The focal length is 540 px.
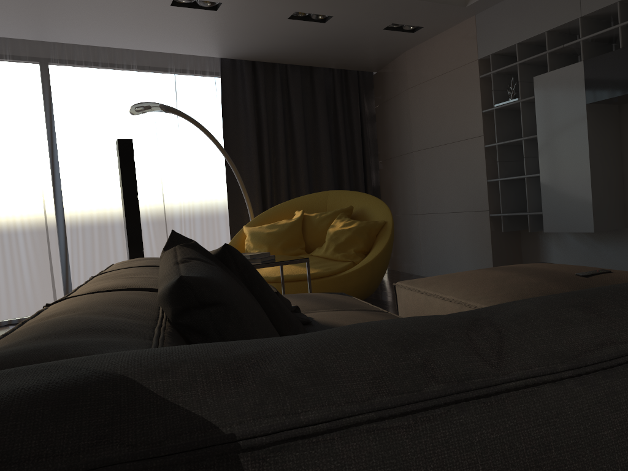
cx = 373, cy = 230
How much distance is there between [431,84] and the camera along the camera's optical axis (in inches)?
221

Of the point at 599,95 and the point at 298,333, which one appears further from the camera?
the point at 599,95

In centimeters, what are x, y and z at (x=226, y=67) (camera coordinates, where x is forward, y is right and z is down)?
(584, -159, -176)

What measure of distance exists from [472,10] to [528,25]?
2.09 feet

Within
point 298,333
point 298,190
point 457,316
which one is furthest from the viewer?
point 298,190

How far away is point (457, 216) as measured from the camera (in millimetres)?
5437

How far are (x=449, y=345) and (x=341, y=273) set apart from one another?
11.4 feet

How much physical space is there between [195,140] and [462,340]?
589 centimetres

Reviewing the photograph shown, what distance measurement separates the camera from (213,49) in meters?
5.34

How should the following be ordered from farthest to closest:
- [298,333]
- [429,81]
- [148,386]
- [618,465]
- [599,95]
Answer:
[429,81] → [599,95] → [298,333] → [618,465] → [148,386]

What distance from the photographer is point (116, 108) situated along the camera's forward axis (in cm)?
555

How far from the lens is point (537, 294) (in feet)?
7.47

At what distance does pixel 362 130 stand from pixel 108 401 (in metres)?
6.56

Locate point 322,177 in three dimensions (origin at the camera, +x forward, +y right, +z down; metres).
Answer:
(6.51, -0.62, -0.63)

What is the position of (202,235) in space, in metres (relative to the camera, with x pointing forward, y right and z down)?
(5.98, -1.89, 0.06)

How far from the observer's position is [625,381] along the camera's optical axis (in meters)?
0.50

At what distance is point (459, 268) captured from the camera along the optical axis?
5.48 metres

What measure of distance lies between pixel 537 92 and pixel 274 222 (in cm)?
244

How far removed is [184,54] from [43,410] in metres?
6.16

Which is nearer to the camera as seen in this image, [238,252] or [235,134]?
[238,252]

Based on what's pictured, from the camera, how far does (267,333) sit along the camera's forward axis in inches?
40.0

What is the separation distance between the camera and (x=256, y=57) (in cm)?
574

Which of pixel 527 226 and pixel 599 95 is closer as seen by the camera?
pixel 599 95
